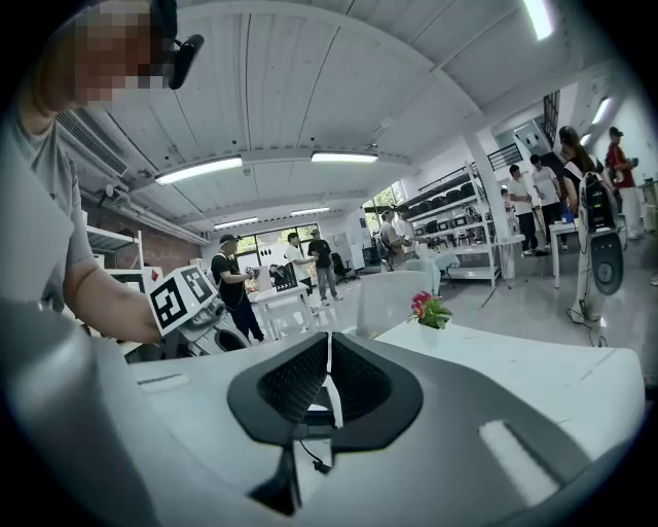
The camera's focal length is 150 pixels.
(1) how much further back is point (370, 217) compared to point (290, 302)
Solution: Around 10.9 ft.
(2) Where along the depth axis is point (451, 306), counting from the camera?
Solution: Around 6.2 ft.
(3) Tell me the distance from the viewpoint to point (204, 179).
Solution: Around 7.2 ft.
